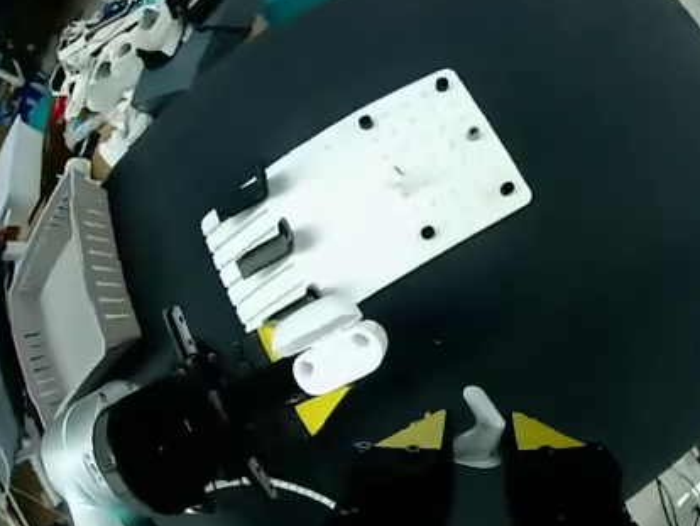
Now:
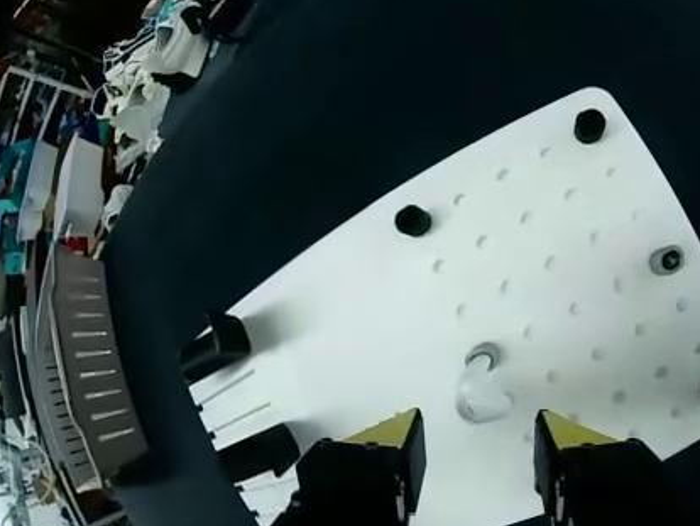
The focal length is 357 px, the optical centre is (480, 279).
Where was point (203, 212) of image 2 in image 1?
[231, 131]
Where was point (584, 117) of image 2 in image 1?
[439, 81]
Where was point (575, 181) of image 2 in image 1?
[436, 106]
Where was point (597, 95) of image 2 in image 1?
[447, 72]
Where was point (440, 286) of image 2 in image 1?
[377, 149]
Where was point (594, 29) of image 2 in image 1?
[452, 42]
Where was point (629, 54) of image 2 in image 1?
[467, 53]
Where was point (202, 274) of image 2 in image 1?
[228, 166]
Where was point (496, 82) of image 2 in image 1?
[403, 67]
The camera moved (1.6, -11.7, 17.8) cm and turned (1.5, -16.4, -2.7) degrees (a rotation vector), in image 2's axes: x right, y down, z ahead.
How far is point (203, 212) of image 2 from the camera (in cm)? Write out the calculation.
Match in image 1: (231, 131)
Lens distortion: too large to triangulate
Depth: about 18.2 cm
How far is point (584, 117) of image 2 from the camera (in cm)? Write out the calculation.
Match in image 1: (439, 81)
Lens distortion: too large to triangulate
Depth: about 12.2 cm
